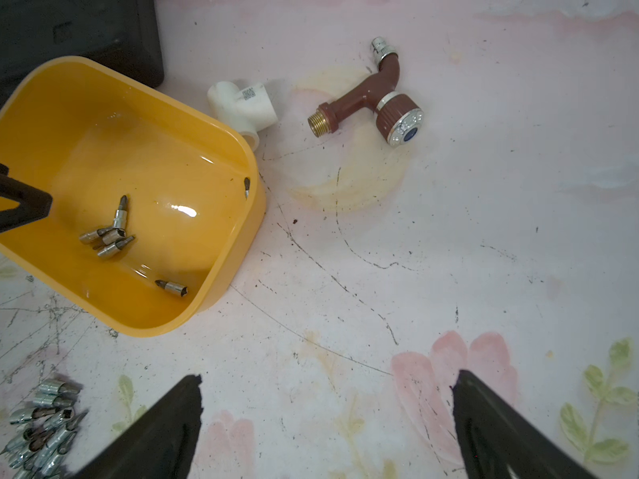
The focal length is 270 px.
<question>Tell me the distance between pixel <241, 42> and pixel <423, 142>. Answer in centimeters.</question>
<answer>Close to 23.0 cm.</answer>
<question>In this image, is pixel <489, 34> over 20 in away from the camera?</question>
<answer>no</answer>
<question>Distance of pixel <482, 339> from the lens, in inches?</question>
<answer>About 9.1 in.</answer>
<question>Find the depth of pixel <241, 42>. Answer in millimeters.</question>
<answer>Estimated at 303 mm.</answer>
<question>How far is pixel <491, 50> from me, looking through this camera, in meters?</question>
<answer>I'd say 0.272 m.</answer>
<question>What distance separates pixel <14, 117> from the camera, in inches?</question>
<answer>Around 9.6 in.</answer>
